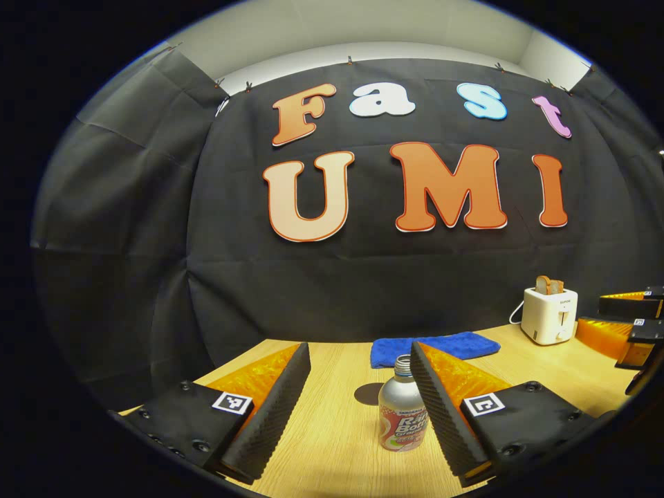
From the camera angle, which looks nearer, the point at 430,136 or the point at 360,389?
the point at 360,389

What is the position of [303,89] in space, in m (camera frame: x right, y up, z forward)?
(-0.136, 0.716, 0.657)

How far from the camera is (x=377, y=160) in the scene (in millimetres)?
590

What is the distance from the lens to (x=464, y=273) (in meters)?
0.562

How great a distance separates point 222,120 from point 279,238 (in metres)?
0.691

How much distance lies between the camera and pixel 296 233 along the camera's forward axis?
647 millimetres

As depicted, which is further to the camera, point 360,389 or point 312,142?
point 312,142

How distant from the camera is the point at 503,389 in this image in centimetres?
5.4

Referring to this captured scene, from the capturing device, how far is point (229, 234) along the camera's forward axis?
0.691 metres

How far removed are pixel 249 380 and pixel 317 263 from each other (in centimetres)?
55.0

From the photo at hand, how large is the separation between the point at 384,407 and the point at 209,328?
2.408ft

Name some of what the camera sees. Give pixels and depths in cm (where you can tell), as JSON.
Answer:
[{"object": "wooden table", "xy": [330, 449]}, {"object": "water bottle", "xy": [402, 406]}, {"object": "dark round coaster", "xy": [369, 394], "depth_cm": 33.7}, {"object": "blue cloth", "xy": [465, 347], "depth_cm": 43.1}]

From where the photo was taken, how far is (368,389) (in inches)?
14.09

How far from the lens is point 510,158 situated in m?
0.516

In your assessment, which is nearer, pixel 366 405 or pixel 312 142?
pixel 366 405

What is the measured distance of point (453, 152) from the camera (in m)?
0.550

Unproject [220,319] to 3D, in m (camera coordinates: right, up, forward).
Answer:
(-0.404, -0.278, 0.685)

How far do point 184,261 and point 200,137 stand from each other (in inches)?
23.88
